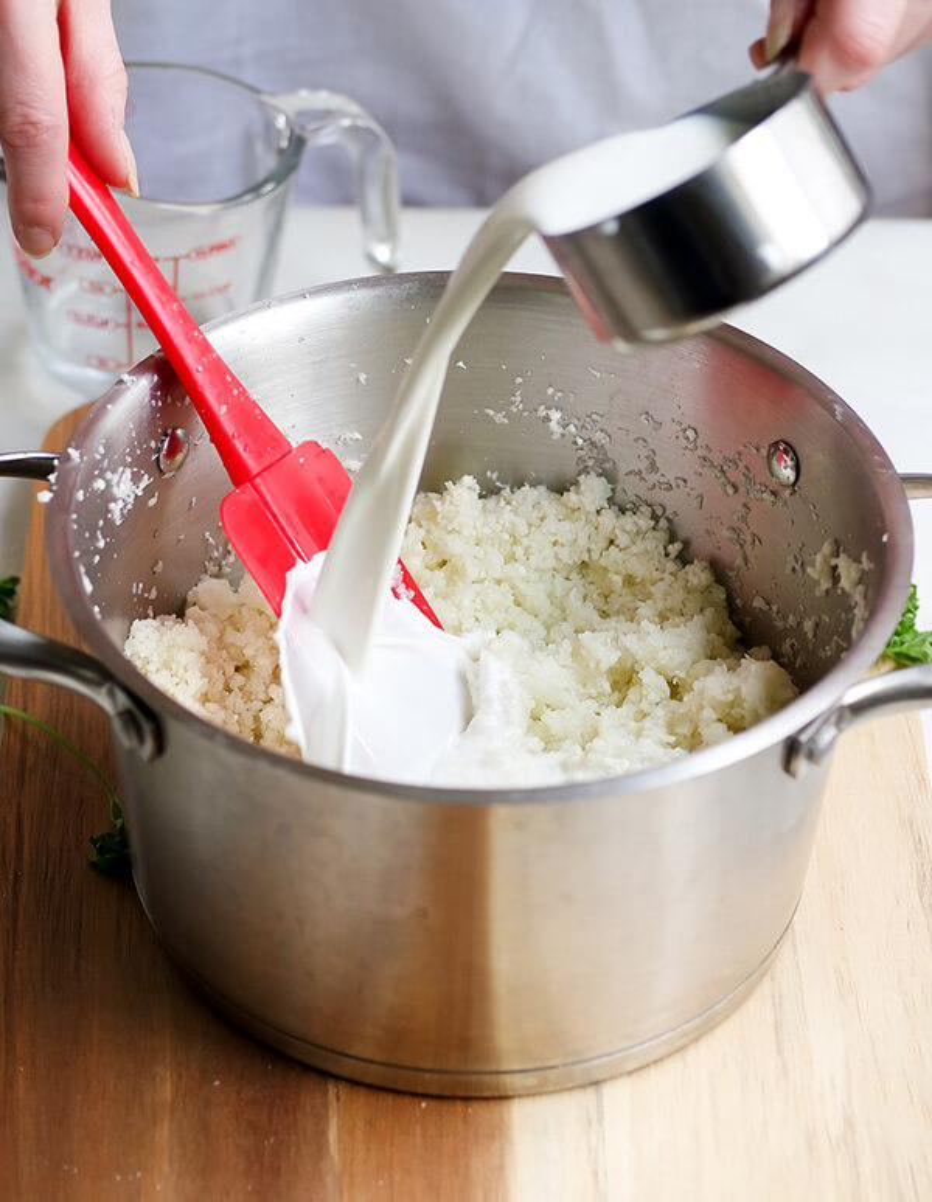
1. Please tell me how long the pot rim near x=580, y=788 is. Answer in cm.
18.4 centimeters.
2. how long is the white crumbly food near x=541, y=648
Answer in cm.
17.2 centimeters.
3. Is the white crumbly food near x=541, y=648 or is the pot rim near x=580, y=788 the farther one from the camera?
The white crumbly food.
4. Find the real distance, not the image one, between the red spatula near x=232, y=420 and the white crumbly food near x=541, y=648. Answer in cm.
11.2 centimeters.
